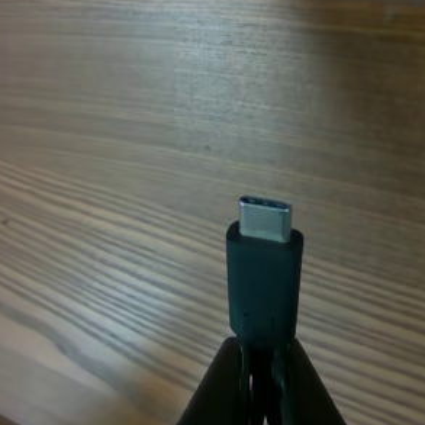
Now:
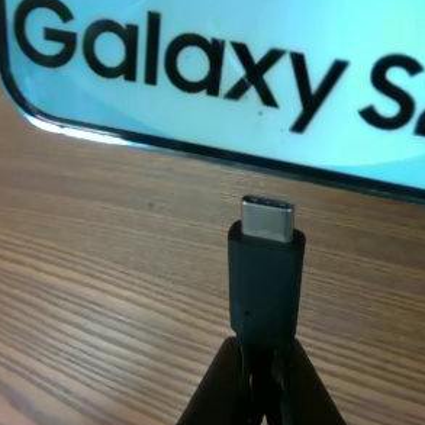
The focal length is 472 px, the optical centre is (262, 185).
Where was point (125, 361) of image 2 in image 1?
[173, 306]
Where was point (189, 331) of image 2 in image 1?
hidden
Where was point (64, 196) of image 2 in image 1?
[117, 139]
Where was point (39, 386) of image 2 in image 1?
[86, 331]
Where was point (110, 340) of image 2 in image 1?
[161, 285]
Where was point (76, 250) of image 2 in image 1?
[127, 194]
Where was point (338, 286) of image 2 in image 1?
[404, 232]
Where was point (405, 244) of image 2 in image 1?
out of view
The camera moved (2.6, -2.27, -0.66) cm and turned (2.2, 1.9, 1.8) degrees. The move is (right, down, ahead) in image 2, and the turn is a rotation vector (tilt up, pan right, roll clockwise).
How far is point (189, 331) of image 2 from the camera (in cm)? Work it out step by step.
Same point in image 1: hidden, so can't triangulate
Depth by eye ≈ 28.9 cm
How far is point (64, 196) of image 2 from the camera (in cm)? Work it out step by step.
Same point in image 1: (117, 139)
Lens distortion: small
With the camera's turn undone = (117, 139) rotated by (-2.2, -1.9, -1.8) degrees = (99, 162)
Shift in x = 99 - 64 = 35 px
Pixels from centre = 99 - 262 = -163 px
Depth = (focal length × move right - pixels from centre × move ahead) / shift = (472 × 2.6 - (-163) × (-0.66)) / 35 = (1227.2 - 107.58) / 35 = 1119.62 / 35 = 32.0 cm
